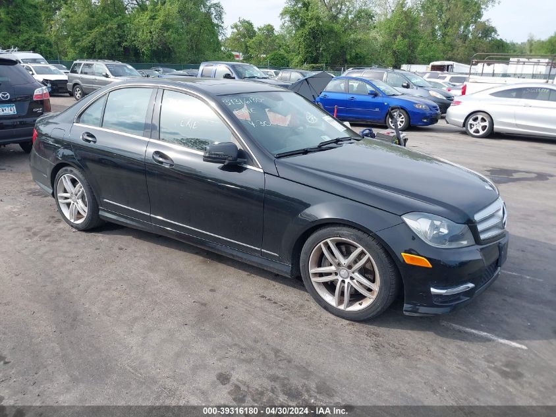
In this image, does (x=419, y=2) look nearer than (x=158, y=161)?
No

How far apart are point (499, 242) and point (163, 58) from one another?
46.1m

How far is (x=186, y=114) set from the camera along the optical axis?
415 cm

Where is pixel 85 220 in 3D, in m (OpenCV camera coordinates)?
(-2.08, 0.13, 5.01)

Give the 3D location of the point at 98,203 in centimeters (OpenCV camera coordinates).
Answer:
(-189, -5, 485)

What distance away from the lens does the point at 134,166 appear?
4345mm

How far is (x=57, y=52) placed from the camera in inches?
1766

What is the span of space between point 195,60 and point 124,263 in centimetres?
4873

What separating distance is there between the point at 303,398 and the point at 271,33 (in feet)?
232

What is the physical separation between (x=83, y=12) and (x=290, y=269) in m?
48.0

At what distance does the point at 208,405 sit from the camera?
8.58 ft

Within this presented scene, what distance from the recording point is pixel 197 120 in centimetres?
410

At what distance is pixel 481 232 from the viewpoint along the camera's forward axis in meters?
3.31

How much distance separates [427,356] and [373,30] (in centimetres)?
5679

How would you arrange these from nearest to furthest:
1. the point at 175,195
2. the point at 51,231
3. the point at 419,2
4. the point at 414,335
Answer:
the point at 414,335 < the point at 175,195 < the point at 51,231 < the point at 419,2

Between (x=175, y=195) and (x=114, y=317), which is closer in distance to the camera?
(x=114, y=317)

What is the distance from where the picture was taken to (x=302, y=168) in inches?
141

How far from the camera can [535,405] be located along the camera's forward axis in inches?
103

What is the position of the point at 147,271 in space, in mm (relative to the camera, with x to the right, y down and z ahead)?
(-1198, 576, 4251)

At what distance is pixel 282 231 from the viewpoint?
358 centimetres

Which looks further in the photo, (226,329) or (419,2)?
(419,2)

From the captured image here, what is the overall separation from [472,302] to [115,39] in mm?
45943

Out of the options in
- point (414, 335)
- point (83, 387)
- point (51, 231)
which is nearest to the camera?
point (83, 387)
